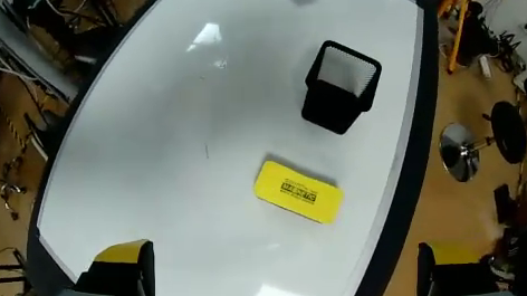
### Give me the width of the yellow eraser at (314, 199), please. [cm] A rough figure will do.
approx. 5 centimeters

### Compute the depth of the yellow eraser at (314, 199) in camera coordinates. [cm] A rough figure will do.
approx. 29 centimeters

